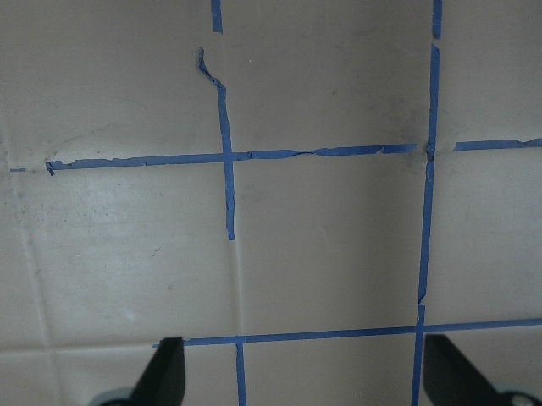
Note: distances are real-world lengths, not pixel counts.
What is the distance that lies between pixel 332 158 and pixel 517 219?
24.7 cm

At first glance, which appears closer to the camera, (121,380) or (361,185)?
(361,185)

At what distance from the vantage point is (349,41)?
16.87 inches

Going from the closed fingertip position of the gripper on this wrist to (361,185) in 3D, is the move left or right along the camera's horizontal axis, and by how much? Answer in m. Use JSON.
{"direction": "right", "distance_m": 0.091}

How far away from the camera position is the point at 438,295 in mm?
508

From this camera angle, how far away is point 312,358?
0.524 metres

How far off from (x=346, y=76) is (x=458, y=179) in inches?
7.25

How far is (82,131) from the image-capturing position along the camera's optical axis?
1.449 ft

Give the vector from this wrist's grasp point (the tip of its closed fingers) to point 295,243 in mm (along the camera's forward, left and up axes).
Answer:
(324, -14, 7)

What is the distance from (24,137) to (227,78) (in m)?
0.240

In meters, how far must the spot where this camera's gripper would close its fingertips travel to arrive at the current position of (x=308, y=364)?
0.401

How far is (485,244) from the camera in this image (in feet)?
1.617

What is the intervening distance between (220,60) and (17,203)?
0.956ft

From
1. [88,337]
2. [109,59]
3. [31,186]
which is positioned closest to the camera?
[109,59]

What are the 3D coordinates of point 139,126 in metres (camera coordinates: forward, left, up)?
(0.443, 0.155, 0.084)

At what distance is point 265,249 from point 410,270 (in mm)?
186

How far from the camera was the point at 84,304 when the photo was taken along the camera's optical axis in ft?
1.617

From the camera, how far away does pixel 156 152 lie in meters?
0.450

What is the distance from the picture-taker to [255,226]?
47.6 centimetres

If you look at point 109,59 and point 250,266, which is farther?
point 250,266

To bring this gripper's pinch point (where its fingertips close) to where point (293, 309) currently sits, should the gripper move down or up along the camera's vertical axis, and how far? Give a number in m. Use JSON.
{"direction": "down", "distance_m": 0.081}

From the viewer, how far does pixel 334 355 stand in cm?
52.4

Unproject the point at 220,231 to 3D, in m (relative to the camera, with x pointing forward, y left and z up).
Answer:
(0.476, 0.068, -0.038)

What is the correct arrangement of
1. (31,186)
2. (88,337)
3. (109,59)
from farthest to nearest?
(88,337) > (31,186) > (109,59)

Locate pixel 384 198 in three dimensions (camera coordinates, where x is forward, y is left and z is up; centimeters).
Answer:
(47.3, -13.1, 0.2)

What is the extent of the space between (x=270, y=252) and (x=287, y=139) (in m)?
0.140
